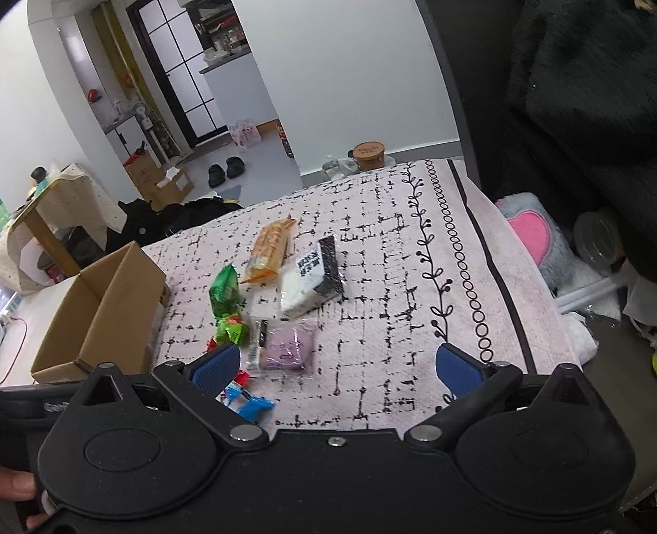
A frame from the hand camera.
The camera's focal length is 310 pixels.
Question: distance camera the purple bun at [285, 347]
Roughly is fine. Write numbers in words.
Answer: Ten inches

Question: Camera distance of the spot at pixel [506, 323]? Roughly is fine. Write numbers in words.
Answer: Eight inches

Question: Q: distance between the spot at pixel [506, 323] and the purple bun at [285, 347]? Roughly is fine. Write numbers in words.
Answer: Seven inches

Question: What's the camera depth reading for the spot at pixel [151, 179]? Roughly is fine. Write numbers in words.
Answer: Sixty-nine inches

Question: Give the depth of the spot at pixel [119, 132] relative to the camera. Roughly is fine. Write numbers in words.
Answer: Eighty inches

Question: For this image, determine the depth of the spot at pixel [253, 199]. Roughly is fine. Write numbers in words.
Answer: Sixty-one inches

